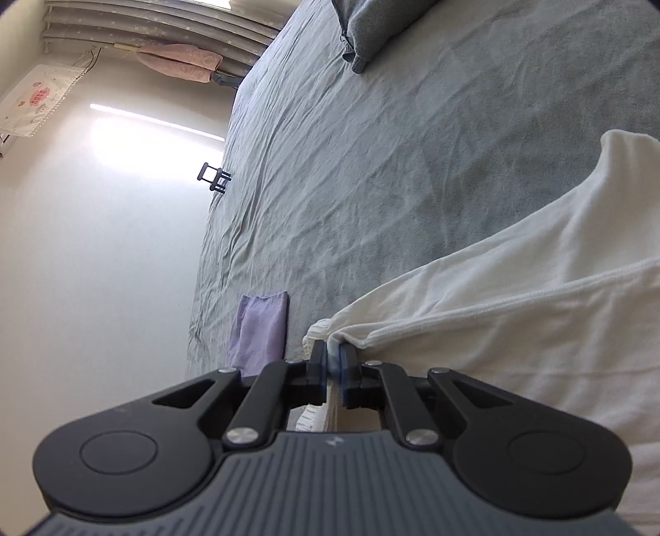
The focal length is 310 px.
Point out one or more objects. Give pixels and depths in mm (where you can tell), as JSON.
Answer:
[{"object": "wall hanging", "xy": [35, 101]}, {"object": "white garment", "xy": [515, 321], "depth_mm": 120}]

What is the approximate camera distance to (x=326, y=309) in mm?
276

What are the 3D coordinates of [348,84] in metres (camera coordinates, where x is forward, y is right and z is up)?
(0.342, 0.021, 0.244)

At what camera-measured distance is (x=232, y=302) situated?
1.866ft

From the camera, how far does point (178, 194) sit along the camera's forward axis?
5.765 feet

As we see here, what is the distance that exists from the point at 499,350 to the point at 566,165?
9.9 centimetres

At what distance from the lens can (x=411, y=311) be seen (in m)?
0.175

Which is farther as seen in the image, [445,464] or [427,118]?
[427,118]

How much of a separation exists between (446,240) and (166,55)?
2.623 m

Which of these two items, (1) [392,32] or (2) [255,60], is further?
(2) [255,60]

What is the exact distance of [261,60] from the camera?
1.230 metres

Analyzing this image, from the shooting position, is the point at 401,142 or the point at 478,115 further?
the point at 401,142

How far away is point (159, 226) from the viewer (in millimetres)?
1629

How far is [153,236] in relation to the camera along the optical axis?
1.592 m

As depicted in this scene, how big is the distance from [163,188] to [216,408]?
2030mm

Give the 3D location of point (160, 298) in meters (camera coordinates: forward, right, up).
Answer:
(1.522, -0.961, -0.138)

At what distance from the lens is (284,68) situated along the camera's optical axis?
0.726 m

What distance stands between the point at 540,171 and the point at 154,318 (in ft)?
5.757
